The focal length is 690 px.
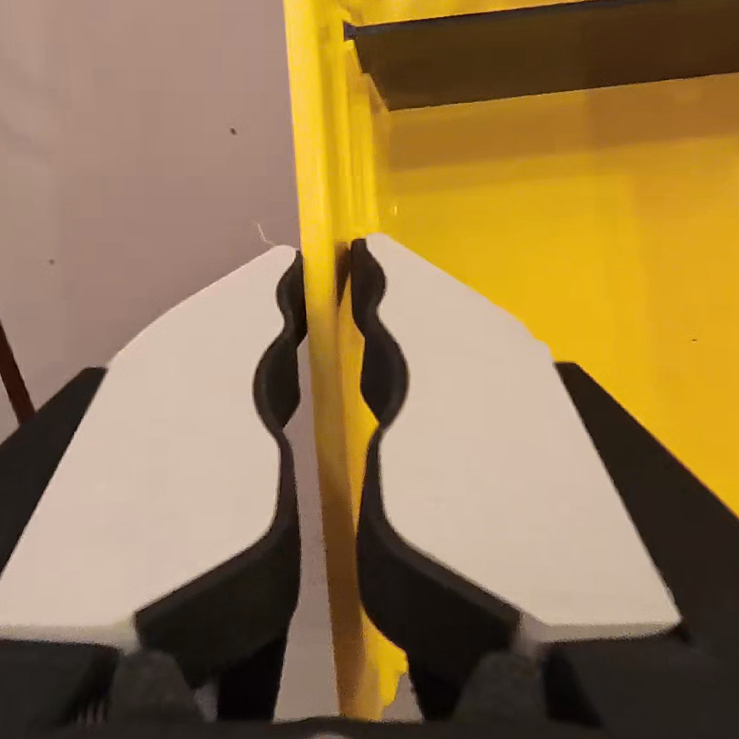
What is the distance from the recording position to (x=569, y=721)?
0.06 metres

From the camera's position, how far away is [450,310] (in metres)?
0.10

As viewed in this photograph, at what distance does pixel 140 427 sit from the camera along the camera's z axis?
3.29 inches

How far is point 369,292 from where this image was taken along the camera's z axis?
121 millimetres

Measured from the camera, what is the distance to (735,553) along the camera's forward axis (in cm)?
7.4

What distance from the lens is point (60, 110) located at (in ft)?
0.73
